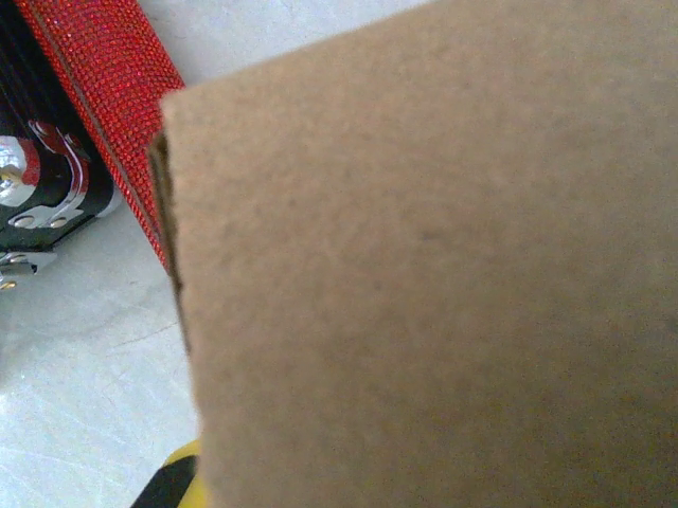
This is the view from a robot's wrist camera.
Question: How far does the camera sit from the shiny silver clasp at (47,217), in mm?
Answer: around 144 mm

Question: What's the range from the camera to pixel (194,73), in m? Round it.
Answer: around 0.18 m

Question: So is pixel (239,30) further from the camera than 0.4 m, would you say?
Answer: no

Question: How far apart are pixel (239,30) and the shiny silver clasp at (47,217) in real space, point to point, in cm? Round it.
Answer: around 11 cm

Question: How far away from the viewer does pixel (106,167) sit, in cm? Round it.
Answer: around 16 cm

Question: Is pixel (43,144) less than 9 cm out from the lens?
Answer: no

